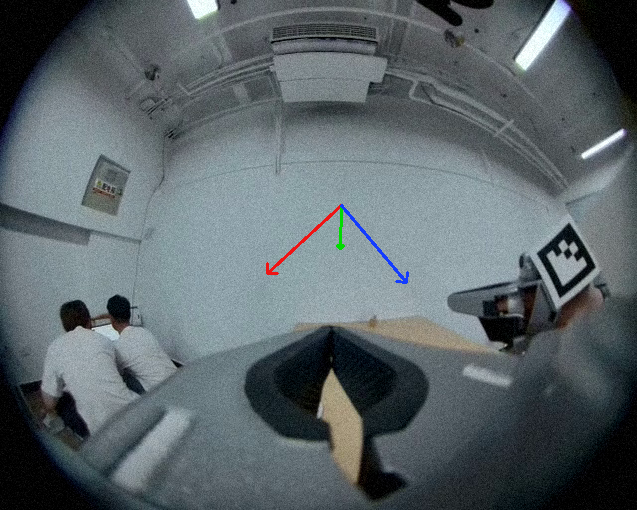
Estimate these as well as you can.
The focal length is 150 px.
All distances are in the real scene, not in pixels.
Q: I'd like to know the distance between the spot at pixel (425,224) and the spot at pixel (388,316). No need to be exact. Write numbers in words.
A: Eighty-one centimetres.
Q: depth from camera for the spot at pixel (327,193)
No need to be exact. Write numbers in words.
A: One hundred thirteen centimetres.
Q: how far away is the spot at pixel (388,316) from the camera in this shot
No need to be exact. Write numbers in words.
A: One hundred four centimetres.
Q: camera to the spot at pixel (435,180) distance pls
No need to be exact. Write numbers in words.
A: One hundred fourteen centimetres.
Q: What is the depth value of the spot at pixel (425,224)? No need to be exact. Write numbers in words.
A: One hundred ten centimetres.
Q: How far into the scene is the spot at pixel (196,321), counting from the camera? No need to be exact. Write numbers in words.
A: One hundred two centimetres.
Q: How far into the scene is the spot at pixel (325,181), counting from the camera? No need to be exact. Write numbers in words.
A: One hundred thirteen centimetres.
